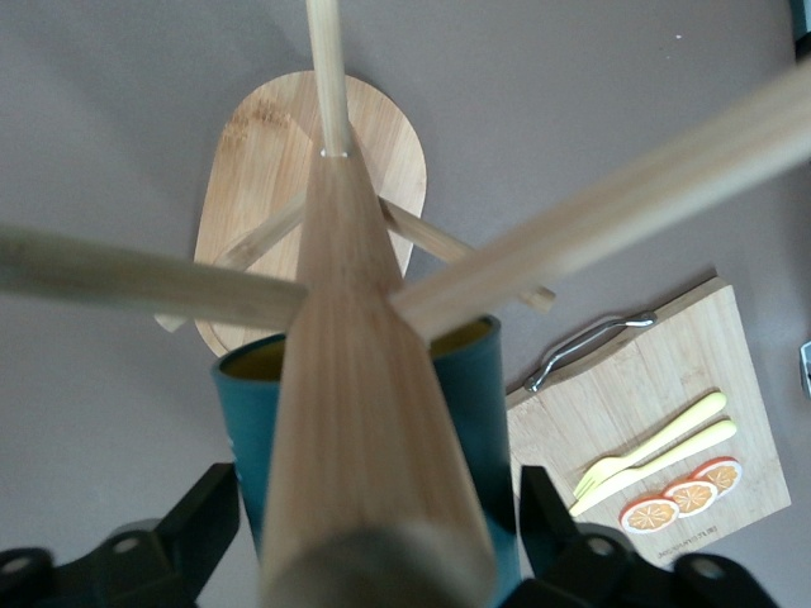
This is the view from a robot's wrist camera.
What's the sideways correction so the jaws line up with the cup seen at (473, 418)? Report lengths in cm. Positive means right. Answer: +2.5
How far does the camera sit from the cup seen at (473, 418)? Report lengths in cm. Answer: 11.6
